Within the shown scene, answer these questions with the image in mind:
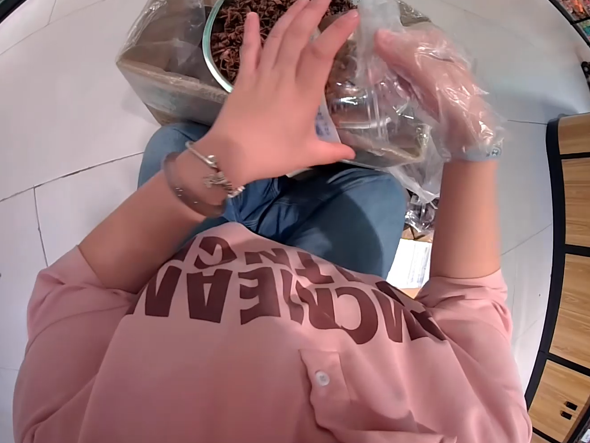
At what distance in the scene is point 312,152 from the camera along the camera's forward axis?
8.36 inches

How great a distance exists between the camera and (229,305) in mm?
185

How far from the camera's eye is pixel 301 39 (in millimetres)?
159

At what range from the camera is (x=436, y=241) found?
0.28 m

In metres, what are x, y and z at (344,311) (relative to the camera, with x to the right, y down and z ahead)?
(0.042, 0.076, 0.222)

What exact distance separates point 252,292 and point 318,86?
0.16m

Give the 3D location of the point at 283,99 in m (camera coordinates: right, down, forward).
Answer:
(-0.008, -0.083, 0.176)

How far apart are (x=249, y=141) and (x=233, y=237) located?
0.17 metres

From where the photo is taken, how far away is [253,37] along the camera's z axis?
180 mm

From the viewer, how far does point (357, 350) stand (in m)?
0.18

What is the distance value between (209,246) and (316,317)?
140mm

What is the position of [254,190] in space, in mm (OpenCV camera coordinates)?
(-80, -61, 540)

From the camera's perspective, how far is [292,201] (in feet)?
1.85

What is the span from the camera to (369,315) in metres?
0.22

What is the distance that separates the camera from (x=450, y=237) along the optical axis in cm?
25.4
